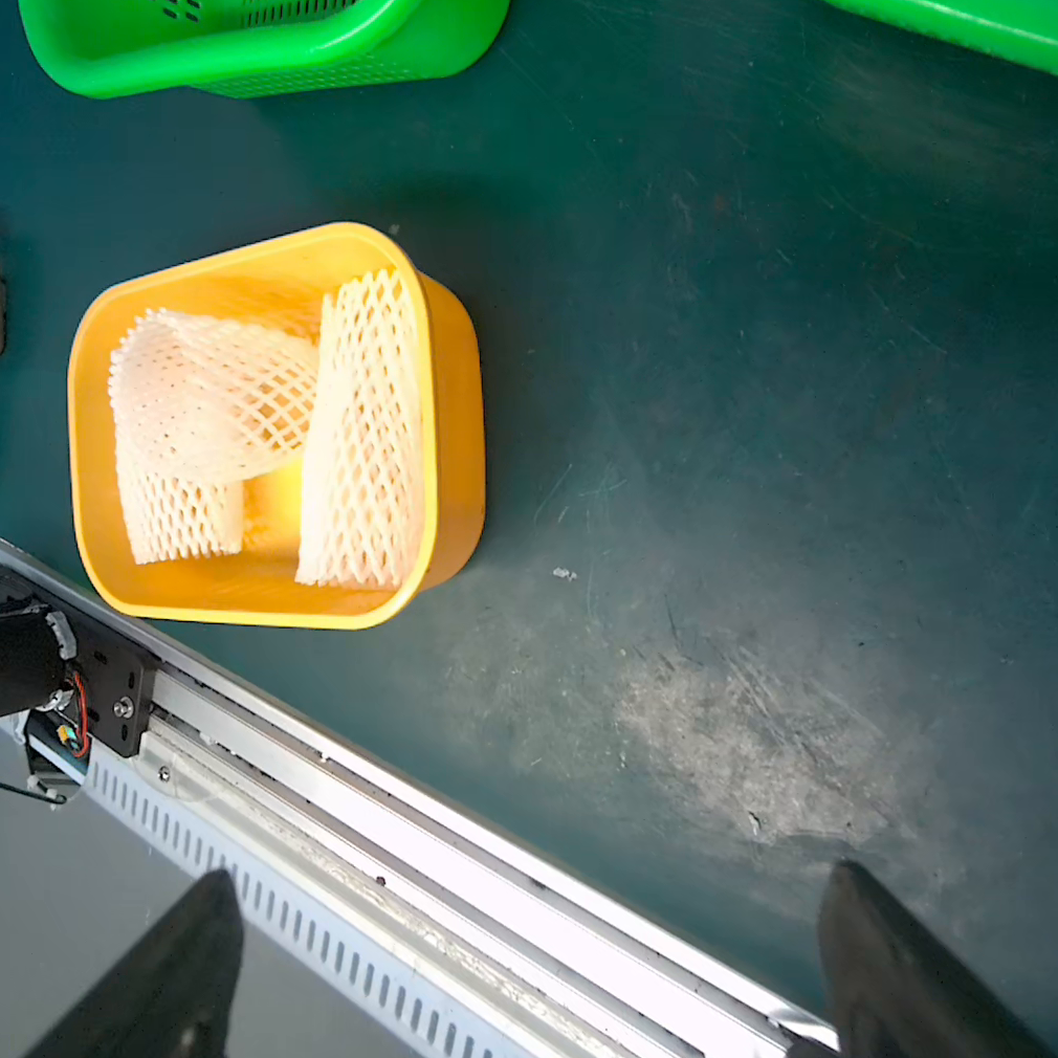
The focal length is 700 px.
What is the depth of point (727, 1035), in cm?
30.3
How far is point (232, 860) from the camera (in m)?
0.446
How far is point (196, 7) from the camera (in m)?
0.403
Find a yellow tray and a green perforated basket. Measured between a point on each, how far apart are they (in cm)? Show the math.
Yellow tray: at (265, 283), depth ~ 35.1 cm
Green perforated basket: at (153, 8), depth ~ 38.3 cm
Gap across the image ~ 16.6 cm
Depth gap = 38.3 - 35.1 = 3.2 cm
Distance = sqrt(gap across the image**2 + depth gap**2) = sqrt(16.6**2 + 3.2**2) = 16.9 cm
